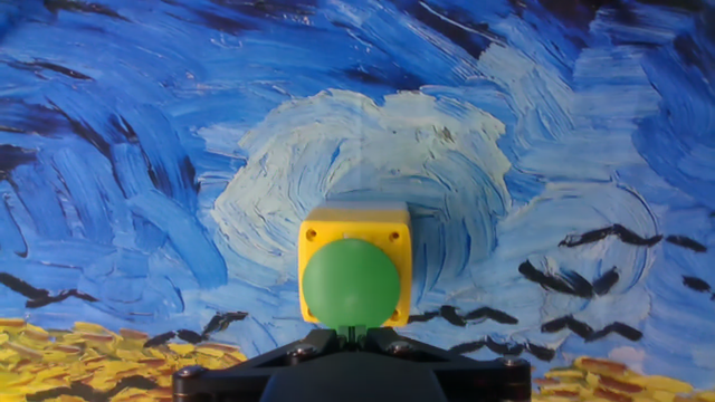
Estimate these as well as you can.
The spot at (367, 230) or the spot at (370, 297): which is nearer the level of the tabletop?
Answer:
the spot at (367, 230)
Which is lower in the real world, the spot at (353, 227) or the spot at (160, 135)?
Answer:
the spot at (160, 135)
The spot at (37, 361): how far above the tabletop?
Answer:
0 centimetres
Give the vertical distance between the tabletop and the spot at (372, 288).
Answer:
9 centimetres
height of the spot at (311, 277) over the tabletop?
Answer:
9 centimetres
